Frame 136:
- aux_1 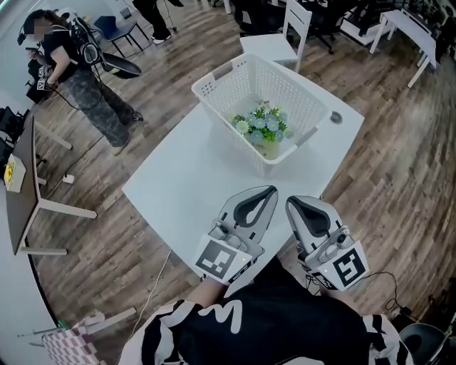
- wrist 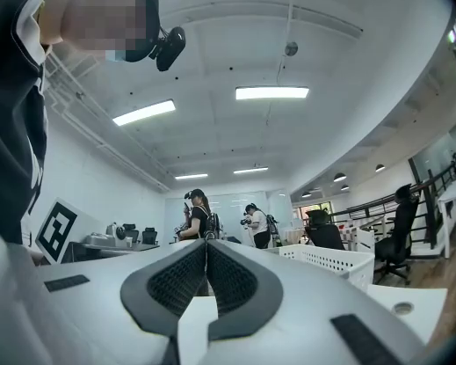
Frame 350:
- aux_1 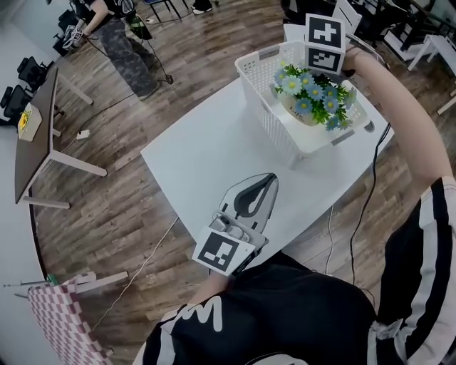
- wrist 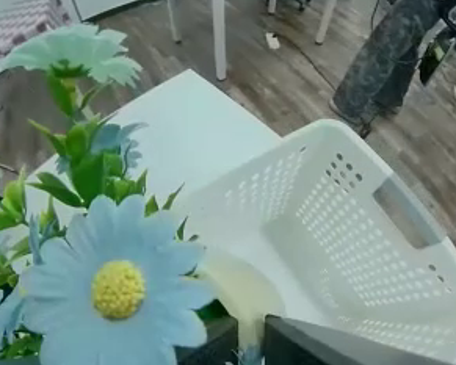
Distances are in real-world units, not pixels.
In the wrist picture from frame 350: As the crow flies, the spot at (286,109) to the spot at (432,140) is 1.23 m.
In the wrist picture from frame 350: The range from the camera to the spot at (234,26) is 2.15 m.
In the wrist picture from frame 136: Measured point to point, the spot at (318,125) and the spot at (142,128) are 4.90 m apart.
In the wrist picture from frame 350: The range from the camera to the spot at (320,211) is 0.32 m.
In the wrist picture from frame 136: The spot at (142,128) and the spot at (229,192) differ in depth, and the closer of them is the spot at (142,128).
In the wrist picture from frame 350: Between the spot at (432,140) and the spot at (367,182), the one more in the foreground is the spot at (367,182).
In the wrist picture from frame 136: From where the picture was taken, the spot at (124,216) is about 3.17 m away.
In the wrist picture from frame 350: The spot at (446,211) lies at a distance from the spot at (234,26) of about 2.44 m.
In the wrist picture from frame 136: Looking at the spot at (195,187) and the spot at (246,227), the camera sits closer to the spot at (246,227).
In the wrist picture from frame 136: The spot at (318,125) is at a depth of 3.15 m.
